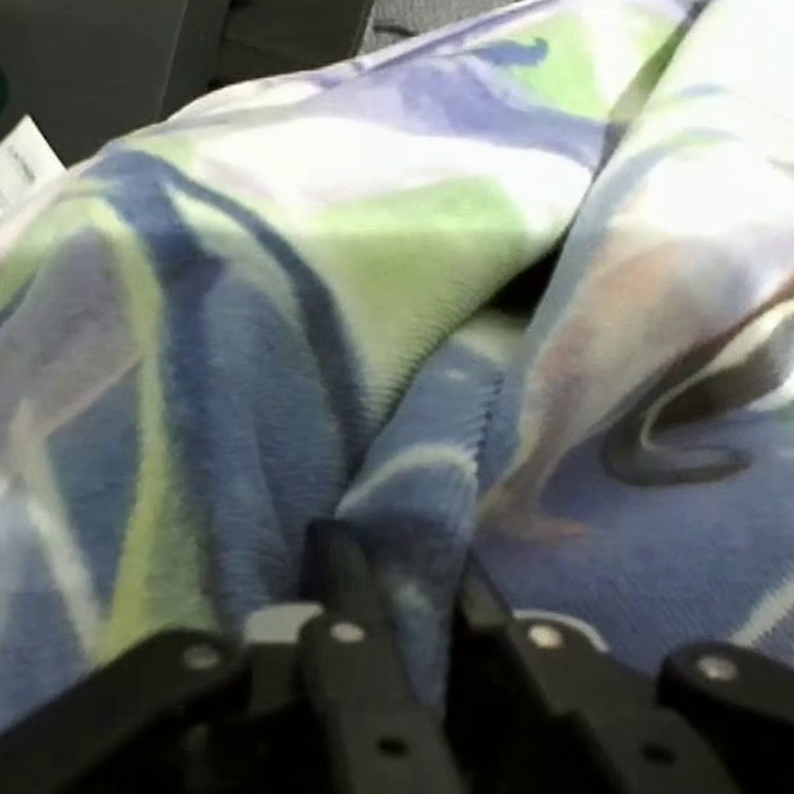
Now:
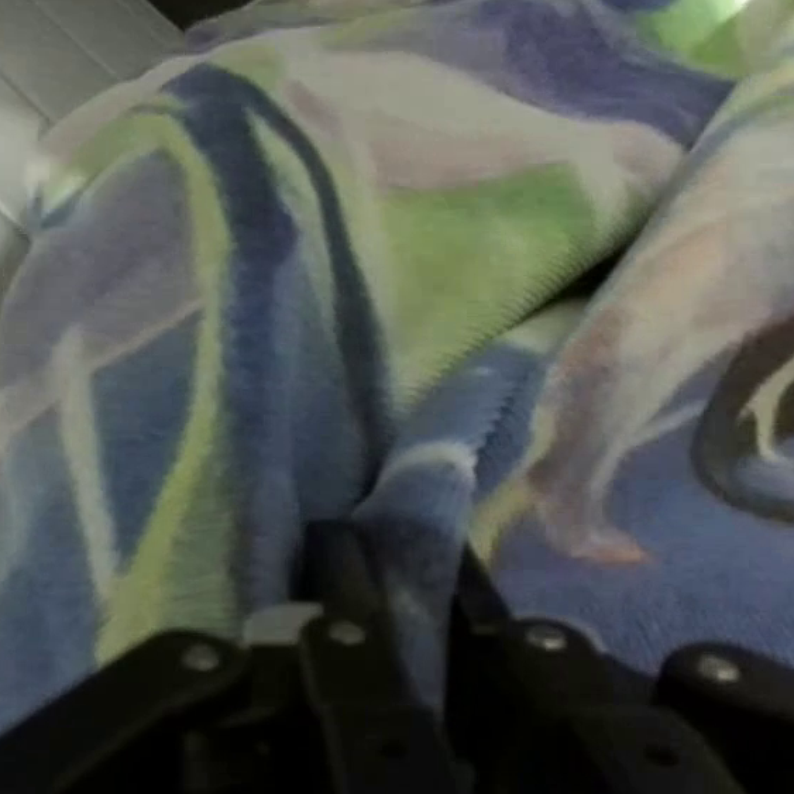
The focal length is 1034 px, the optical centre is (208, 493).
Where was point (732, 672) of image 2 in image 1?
on the gripper
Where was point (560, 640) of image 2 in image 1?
on the gripper
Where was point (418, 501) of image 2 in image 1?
moved
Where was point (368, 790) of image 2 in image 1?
on the gripper
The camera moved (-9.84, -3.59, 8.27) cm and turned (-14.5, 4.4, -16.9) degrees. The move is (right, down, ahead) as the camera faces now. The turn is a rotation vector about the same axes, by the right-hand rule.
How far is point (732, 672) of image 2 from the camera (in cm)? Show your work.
Match in image 1: it moves with the camera, so can't triangulate
Depth by eye ≈ 11.9 cm
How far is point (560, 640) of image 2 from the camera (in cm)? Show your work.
Match in image 1: it moves with the camera, so can't triangulate
Depth by eye ≈ 12.7 cm
